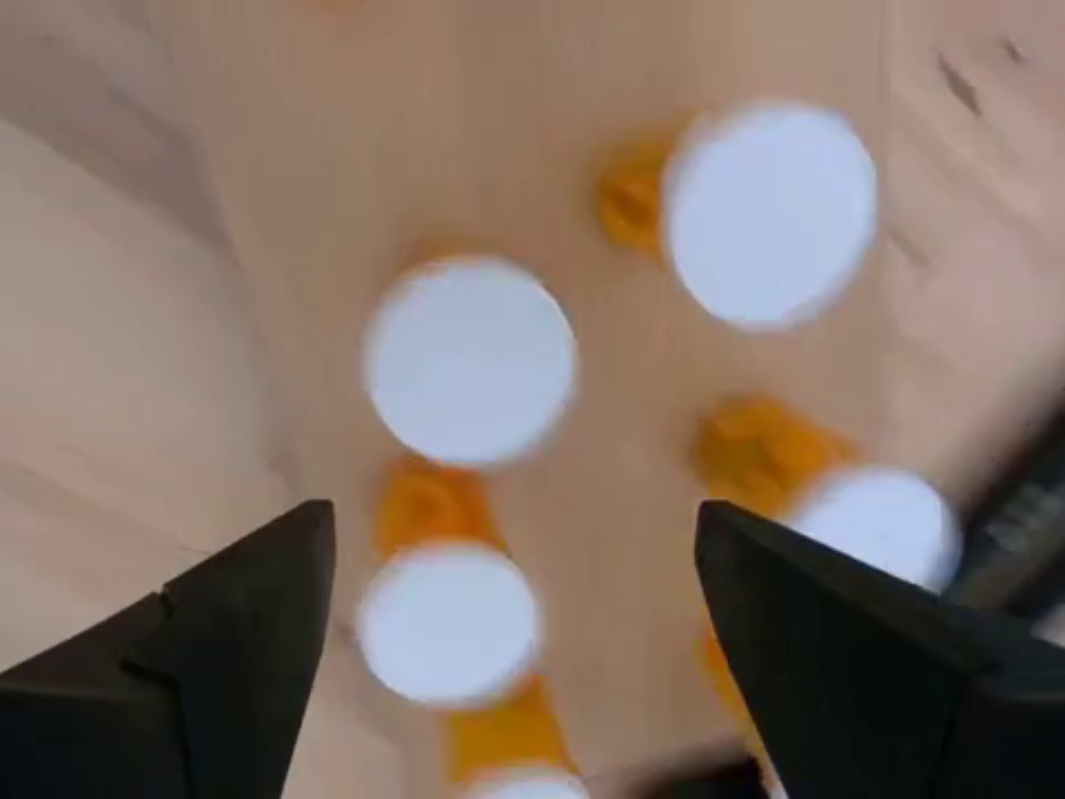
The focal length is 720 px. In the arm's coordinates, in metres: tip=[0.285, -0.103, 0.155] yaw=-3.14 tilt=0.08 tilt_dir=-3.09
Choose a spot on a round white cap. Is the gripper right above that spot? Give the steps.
Round white cap: at (449, 611)
Where the gripper would land: (488, 417)
Offset right in the image: about -0.008 m
Offset up in the image: about -0.052 m
Image right, in the arm's axes = (cos(yaw), sin(yaw)) = (cos(-3.14), sin(-3.14)) = (-1.000, -0.002)
Image up, in the arm's axes = (-sin(yaw), cos(yaw)) = (0.002, -1.000)
Move = offset right * image right + offset up * image up = -0.008 * (-1.000, -0.002) + (-0.052) * (0.002, -1.000) = (0.008, 0.052) m
New position = tip + move = (0.285, -0.103) + (0.008, 0.052) = (0.293, -0.051) m
Distance to move = sqrt(0.008^2 + 0.052^2) = 0.053 m
Lined up (within 0.02 m)? 0.053 >= 0.02, so no
